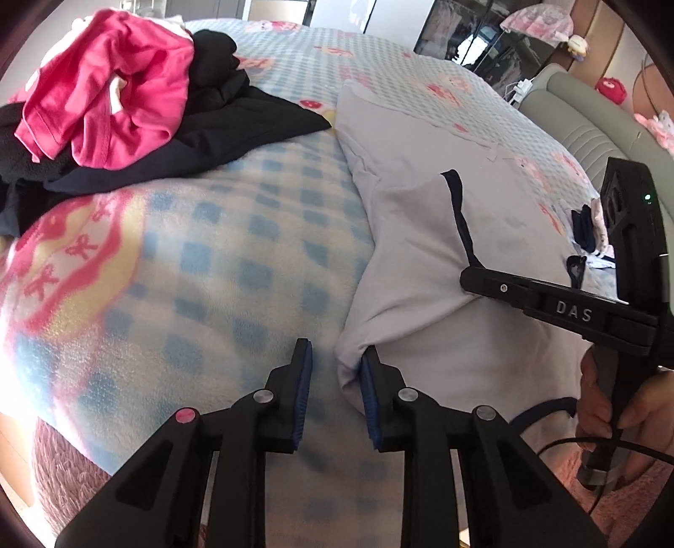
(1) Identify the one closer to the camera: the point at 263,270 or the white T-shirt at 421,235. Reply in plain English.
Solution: I'd say the point at 263,270.
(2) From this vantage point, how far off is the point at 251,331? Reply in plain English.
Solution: 111mm or so.
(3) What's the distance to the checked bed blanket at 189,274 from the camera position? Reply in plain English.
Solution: I'd estimate 111mm.
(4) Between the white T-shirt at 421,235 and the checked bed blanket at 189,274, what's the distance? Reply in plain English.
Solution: It comes to 143mm.
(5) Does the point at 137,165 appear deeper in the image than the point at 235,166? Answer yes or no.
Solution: no
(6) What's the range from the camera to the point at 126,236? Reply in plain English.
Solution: It's 108mm away.
